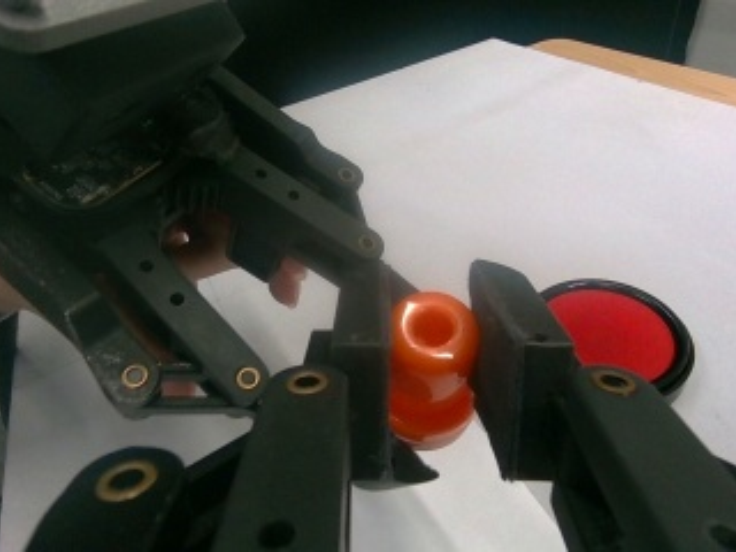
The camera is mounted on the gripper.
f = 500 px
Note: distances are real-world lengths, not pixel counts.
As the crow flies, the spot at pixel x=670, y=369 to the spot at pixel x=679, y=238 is 0.11 meters.
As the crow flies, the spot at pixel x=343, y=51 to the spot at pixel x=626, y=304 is 0.48 meters.
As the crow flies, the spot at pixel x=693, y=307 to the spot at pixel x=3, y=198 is 0.26 meters.
